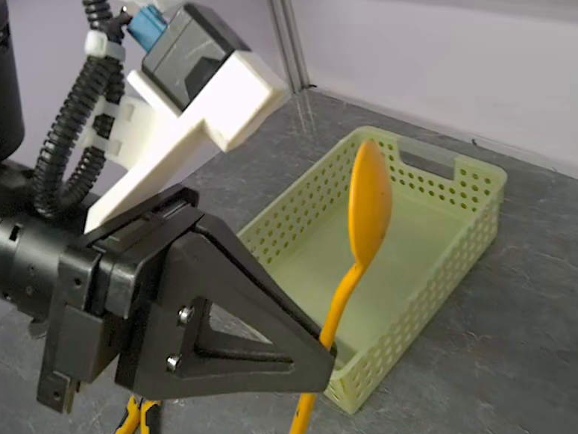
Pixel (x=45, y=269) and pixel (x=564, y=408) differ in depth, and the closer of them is pixel (x=45, y=269).
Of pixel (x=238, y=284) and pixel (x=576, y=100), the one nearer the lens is pixel (x=238, y=284).
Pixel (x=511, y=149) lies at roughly 71.6 cm from the camera.
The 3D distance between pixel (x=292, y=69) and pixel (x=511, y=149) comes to 43.5 cm.
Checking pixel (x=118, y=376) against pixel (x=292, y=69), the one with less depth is pixel (x=118, y=376).
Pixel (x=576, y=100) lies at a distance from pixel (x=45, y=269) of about 62.5 cm.
